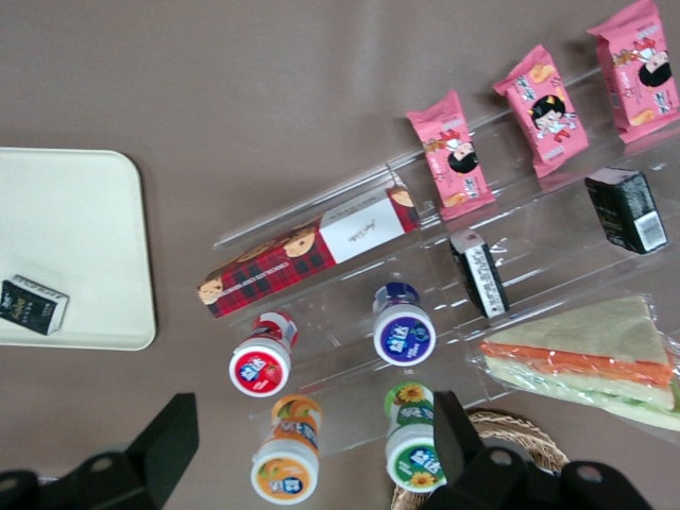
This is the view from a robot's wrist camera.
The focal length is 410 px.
camera range to the small yogurt cups seen at (x=404, y=335): 14.2 in
farthest of point (x=217, y=493) and point (x=625, y=22): Point (x=217, y=493)
the small yogurt cups seen at (x=404, y=335) to point (x=217, y=493) straight line: 18.7 in
point (x=578, y=447) ↔ point (x=227, y=65) distance: 27.3 in
point-to-point distance point (x=655, y=70)–point (x=211, y=28): 18.1 in
lens-to-point (x=655, y=70) distance: 15.4 in
front-most of point (x=227, y=65), point (x=61, y=333): Point (x=227, y=65)
